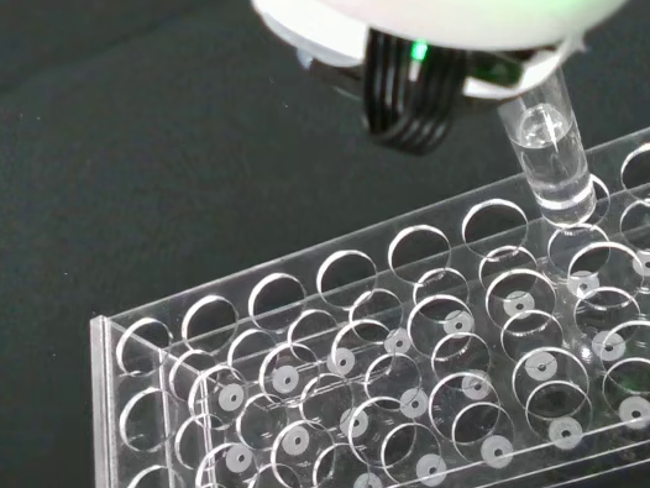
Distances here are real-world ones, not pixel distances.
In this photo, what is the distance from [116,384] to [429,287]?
11.6 centimetres

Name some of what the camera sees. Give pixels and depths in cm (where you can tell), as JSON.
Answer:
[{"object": "clear test tube", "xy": [545, 151]}, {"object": "rack", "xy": [436, 366], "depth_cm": 27.8}]

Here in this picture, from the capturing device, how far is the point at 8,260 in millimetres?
381

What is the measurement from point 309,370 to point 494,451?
7.5 cm

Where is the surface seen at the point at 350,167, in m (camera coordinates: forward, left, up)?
(0.337, -0.011, 0.034)

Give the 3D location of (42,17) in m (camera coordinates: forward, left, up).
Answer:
(0.450, 0.165, 0.133)

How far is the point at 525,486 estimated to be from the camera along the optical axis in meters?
0.257

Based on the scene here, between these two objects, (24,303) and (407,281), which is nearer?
(407,281)

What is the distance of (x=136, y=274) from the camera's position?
1.152ft

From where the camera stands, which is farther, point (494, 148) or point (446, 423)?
point (494, 148)

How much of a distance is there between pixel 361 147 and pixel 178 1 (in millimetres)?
153

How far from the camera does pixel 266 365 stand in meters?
0.292

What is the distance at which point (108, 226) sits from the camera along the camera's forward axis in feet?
1.209

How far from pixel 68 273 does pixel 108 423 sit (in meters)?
0.145

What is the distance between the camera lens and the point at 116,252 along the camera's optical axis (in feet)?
1.182

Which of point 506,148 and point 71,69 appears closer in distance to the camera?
point 506,148

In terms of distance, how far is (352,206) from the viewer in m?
0.328

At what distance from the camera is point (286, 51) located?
1.239 ft
